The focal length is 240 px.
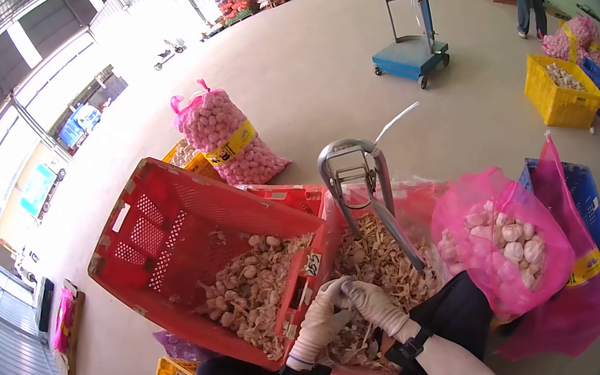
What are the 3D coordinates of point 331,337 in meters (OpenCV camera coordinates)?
(0.057, 0.271, 0.365)

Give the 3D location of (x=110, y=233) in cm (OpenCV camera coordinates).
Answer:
(-57.6, 13.5, 54.0)

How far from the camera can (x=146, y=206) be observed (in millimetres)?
723

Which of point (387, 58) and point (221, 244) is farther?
point (387, 58)

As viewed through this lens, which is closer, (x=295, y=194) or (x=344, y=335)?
(x=344, y=335)

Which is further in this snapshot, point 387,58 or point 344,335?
point 387,58

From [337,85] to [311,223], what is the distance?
5.311ft

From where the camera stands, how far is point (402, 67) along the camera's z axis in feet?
4.639

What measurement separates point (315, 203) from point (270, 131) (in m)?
1.309

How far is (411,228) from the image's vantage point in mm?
736

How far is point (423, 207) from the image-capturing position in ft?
2.167

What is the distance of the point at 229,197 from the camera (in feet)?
2.274

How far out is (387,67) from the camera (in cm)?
151.5

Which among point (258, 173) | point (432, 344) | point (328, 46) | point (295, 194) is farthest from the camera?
point (328, 46)

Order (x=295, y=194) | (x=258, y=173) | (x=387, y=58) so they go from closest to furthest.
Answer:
1. (x=295, y=194)
2. (x=258, y=173)
3. (x=387, y=58)

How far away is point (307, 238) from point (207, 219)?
446 millimetres

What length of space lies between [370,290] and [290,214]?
1.066 feet

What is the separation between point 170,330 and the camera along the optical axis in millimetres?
458

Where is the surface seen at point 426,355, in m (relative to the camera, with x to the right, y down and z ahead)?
(0.219, 0.286, 0.287)

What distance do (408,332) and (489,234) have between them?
0.981 ft

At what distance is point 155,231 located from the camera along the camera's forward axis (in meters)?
0.774

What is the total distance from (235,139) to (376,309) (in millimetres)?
1035

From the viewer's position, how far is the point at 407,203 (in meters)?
0.688
